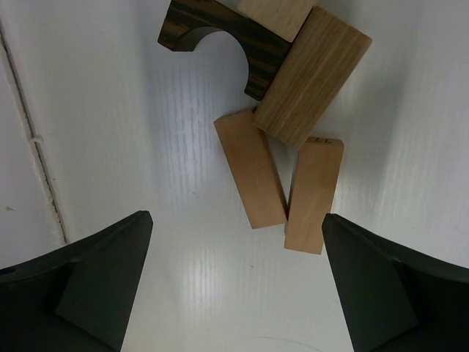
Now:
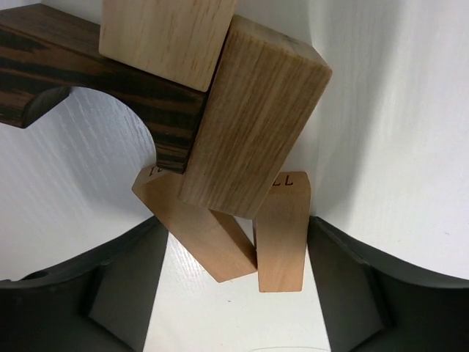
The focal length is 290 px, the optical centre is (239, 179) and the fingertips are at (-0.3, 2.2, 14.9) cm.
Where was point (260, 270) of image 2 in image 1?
[290, 221]
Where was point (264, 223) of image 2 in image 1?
[302, 169]
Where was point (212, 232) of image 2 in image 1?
[261, 172]
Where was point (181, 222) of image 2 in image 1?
[240, 157]
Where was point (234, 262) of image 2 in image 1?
[270, 208]
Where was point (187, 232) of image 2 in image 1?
[241, 167]
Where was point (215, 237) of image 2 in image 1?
[262, 177]
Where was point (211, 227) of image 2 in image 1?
[261, 167]
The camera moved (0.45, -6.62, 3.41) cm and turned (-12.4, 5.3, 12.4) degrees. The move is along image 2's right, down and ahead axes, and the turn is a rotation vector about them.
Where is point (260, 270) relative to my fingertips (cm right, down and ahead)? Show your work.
Same point in image 1: (290, 221)
Lens distortion: small
With the camera's turn undone = (290, 221) rotated by (12.4, -5.3, -12.4) degrees = (264, 149)
Shift in y = 149 − 270 = -121 px
Pixels from centre = 149 − 179 = -30 px
Depth = (focal length × move down − pixels from centre × move ahead) / shift = (290 × (-6.62) − (-30) × 3.41) / (-121) = (-1919.8 − (-102.3)) / (-121) = -1817.5 / (-121) = 15.0 cm
Right of the camera = (x − centre x) × depth / focal length = (260 − 239) × 15.0 / 290 = 1.1 cm
Down from the camera = (y − centre y) × depth / focal length = (270 − 179) × 15.0 / 290 = 4.7 cm
Offset = (right, down, depth) − fingertips = (1.1, 4.7, 15.0) − (-0.3, 2.2, 14.9) = (1.4, 2.5, 0.1) cm
Is that point where the fingertips would close? maybe
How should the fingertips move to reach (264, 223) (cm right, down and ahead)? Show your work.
Same point in image 1: (302, 169)
Lens distortion: small
With the camera's turn undone = (302, 169) rotated by (12.4, -5.3, -12.4) degrees = (266, 95)
Shift in y = 95 − 223 = -128 px
Pixels from centre = 95 − 179 = -84 px
Depth = (focal length × move down − pixels from centre × move ahead) / shift = (290 × (-6.62) − (-84) × 3.41) / (-128) = (-1919.8 − (-286.44)) / (-128) = -1633.36 / (-128) = 12.8 cm
Right of the camera = (x − centre x) × depth / focal length = (264 − 239) × 12.8 / 290 = 1.1 cm
Down from the camera = (y − centre y) × depth / focal length = (223 − 179) × 12.8 / 290 = 1.9 cm
Offset = (right, down, depth) − fingertips = (1.1, 1.9, 12.8) − (-0.3, 2.2, 14.9) = (1.4, -0.3, -2.1) cm
Is that point where the fingertips would close? no
